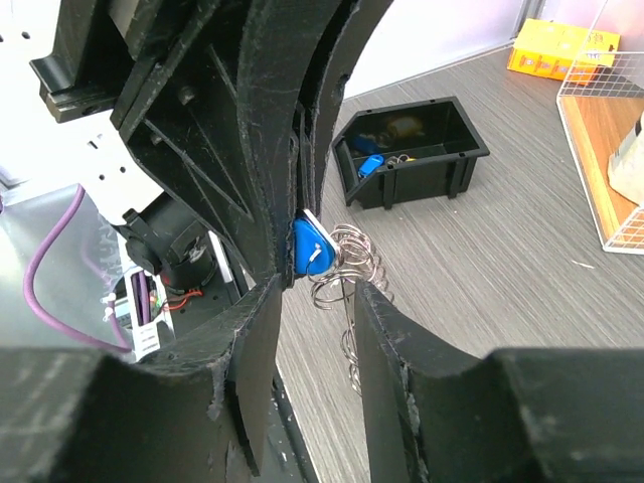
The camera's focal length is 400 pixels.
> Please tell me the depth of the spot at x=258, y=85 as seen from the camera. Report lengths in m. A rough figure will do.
It's about 0.09 meters away.
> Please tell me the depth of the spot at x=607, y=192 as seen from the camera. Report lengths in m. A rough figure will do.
It's about 0.50 meters away.
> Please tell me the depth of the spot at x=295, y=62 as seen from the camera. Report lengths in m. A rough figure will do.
It's about 0.09 meters away.
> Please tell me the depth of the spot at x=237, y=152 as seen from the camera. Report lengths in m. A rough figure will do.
It's about 0.12 meters away.
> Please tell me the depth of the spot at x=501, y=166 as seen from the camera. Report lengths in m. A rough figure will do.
It's about 0.56 meters away.
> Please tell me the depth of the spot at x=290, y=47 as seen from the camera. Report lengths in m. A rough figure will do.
It's about 0.09 meters away.
